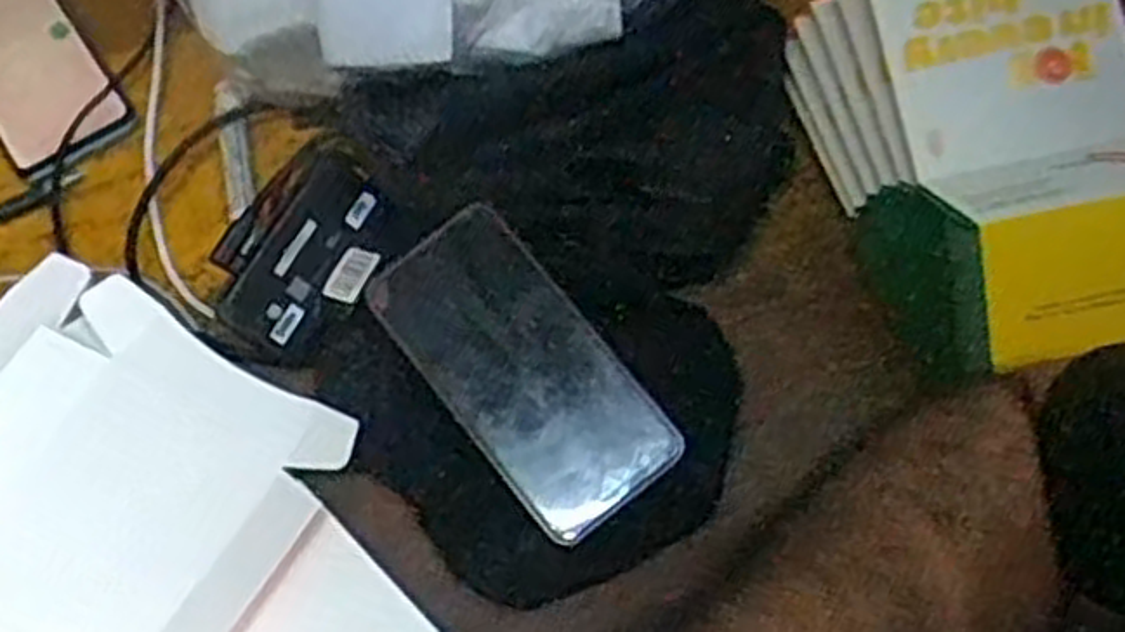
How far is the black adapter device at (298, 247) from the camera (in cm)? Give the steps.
Edge pixels: (368, 181), (232, 330)
True size ≈ 10.2 cm
Size in pixels = √((368 − 232)² + (330 − 181)²) = 202 px
Focal length ≈ 1140 px
Distance = focal length × true size / size in pixels = 1140 × 10.2 / 202 = 57.6 cm
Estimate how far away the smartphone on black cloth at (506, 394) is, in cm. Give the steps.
Edge pixels: (420, 242), (628, 503)
True size ≈ 16.1 cm
Size in pixels = √((628 − 420)² + (503 − 242)²) = 334 px
Distance = focal length × true size / size in pixels = 1140 × 16.1 / 334 = 55.0 cm
